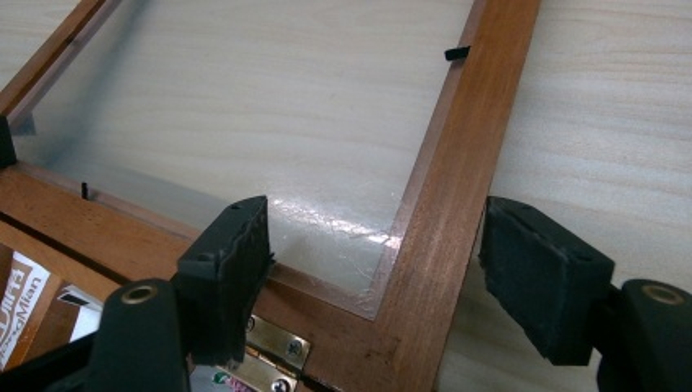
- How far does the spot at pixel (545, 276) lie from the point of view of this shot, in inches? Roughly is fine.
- Maybe 3 in.
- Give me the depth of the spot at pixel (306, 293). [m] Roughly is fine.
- Approximately 0.10 m.
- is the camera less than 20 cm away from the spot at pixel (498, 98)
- yes
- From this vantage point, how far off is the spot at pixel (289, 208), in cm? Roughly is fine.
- 16 cm from the camera.
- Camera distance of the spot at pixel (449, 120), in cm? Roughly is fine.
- The depth is 11 cm.
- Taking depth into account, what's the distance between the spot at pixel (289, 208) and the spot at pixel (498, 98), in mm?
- My estimate is 96 mm.
